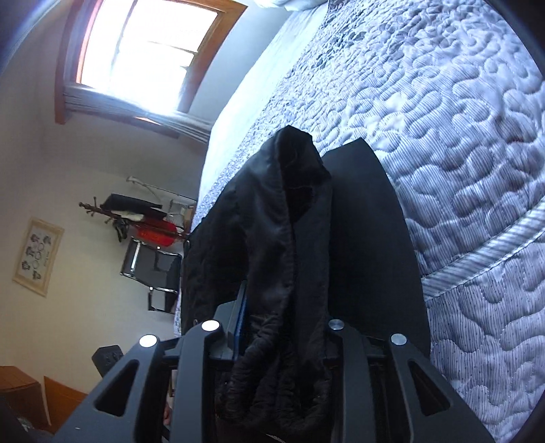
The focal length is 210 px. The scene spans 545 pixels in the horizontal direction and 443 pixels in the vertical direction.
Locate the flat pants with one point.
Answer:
(368, 245)

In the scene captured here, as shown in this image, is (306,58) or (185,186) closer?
(306,58)

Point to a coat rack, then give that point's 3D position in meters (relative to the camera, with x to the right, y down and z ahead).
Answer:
(108,213), at (-1.911, -0.227, 1.871)

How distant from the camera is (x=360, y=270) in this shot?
107 millimetres

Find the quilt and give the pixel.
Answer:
(460, 136)

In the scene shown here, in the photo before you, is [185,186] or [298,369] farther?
[185,186]

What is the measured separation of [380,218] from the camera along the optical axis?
10.8cm

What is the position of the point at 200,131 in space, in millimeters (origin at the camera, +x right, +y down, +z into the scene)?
(-769, -1074, 1951)

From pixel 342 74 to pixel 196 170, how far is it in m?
2.71

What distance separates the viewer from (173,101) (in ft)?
5.96

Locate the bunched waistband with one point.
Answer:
(254,372)

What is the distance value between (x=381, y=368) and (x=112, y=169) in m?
3.31

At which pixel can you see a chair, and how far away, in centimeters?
(153, 269), 202.3 centimeters

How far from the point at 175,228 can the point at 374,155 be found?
2.56 meters

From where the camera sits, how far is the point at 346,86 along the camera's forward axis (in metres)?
0.21

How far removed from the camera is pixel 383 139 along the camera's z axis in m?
0.15

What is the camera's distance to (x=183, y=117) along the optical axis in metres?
1.81

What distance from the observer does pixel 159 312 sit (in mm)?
2080

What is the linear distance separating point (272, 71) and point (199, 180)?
2307 millimetres

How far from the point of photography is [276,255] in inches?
4.03

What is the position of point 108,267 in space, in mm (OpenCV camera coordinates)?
(-1946, 415, 1899)
